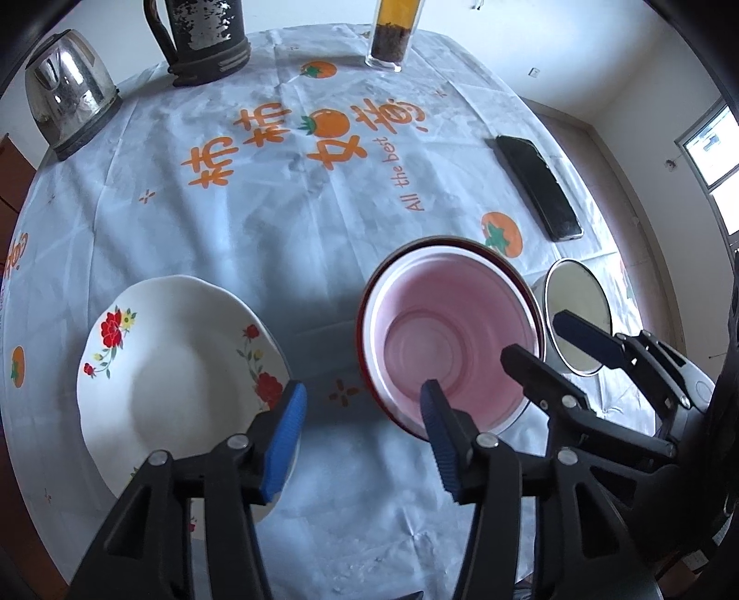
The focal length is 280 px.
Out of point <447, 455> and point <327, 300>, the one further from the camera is point <327, 300>.
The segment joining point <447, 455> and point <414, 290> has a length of 12.0 centimetres.
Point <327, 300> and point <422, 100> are 31.7 centimetres apart.
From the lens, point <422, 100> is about 29.9 centimetres away.
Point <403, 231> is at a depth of 23.9 centimetres.
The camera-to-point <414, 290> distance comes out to 18.3 centimetres.
